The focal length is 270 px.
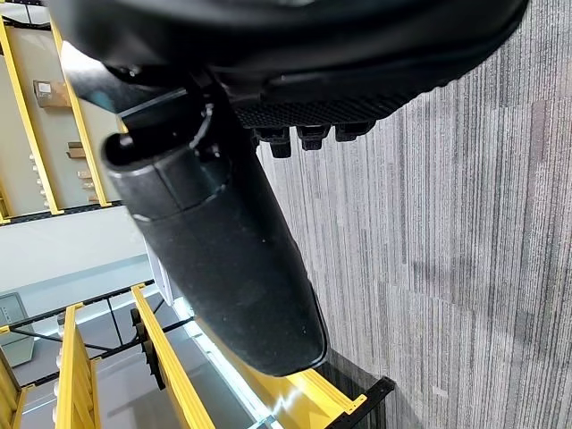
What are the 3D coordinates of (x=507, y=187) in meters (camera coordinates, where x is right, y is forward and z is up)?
(0.466, 0.563, 0.075)

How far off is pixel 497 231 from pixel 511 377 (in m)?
0.36

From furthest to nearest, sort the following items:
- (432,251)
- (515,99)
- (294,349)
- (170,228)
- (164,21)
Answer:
(432,251) → (515,99) → (294,349) → (170,228) → (164,21)

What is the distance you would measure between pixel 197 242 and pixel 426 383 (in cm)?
101.7

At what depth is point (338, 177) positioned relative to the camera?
95.4 cm

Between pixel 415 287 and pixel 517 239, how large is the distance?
292 millimetres

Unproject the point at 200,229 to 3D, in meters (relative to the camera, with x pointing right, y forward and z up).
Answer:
(-0.019, 0.062, -0.001)

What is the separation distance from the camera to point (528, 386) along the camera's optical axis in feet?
1.99

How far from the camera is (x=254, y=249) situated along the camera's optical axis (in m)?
0.07

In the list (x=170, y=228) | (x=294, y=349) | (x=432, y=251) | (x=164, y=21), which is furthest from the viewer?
(x=432, y=251)

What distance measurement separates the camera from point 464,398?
29.11 inches

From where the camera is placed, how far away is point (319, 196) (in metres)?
1.06

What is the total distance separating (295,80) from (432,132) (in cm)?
73.1

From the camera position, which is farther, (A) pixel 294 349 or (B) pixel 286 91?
(A) pixel 294 349

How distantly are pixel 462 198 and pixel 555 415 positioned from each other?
1.685 feet

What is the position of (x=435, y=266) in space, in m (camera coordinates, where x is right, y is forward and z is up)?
(0.409, 0.728, -0.118)

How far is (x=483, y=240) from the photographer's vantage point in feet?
2.04

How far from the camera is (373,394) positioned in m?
0.94

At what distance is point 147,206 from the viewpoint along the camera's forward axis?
58 millimetres

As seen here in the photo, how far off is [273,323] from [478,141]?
2.271 feet

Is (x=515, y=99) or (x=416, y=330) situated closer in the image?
(x=515, y=99)

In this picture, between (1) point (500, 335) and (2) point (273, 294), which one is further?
(1) point (500, 335)

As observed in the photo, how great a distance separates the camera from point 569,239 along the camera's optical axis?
0.50 meters
